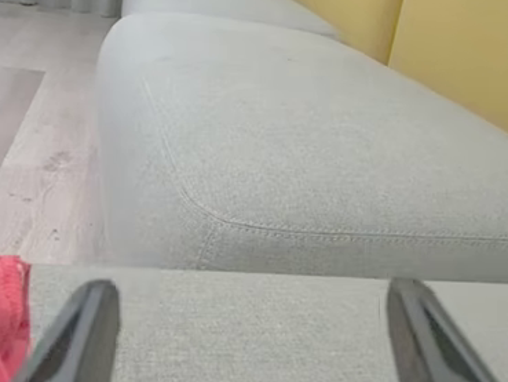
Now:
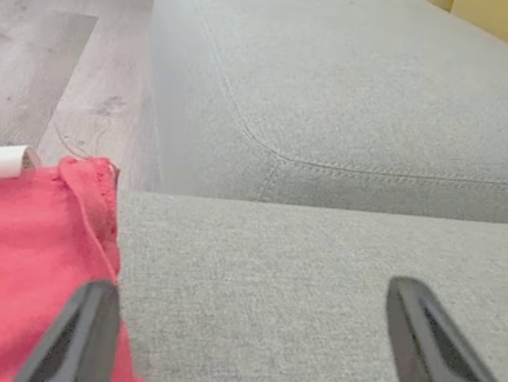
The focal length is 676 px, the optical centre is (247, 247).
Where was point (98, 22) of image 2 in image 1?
[45, 77]
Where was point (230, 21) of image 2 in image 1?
[170, 81]
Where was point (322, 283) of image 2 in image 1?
[246, 359]
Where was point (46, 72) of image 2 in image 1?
out of view
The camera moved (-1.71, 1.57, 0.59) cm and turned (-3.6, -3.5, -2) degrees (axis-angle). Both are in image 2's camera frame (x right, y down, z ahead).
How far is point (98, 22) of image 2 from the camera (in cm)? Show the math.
In image 1: (45, 77)
Lens distortion: small
With the camera's turn undone = (45, 77) rotated by (3.6, 3.5, 2) degrees = (93, 28)
Disparity in y = 28 - 22 = 6 px, too small to triangulate
Depth by eye ≈ 210.7 cm
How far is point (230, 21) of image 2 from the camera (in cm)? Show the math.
In image 1: (170, 81)
Lens distortion: small
With the camera's turn undone = (170, 81) rotated by (3.6, 3.5, 2) degrees = (217, 34)
Disparity in x = 217 - 230 = -13 px
Pixels from centre = 217 - 247 = -30 px
Depth = (focal length · move right - pixels from centre · move ahead) / disparity = (676 · (-1.71) - (-30) · 0.59) / (-13) = (-1155.96 - (-17.7)) / (-13) = -1138.26 / (-13) = 87.6 cm
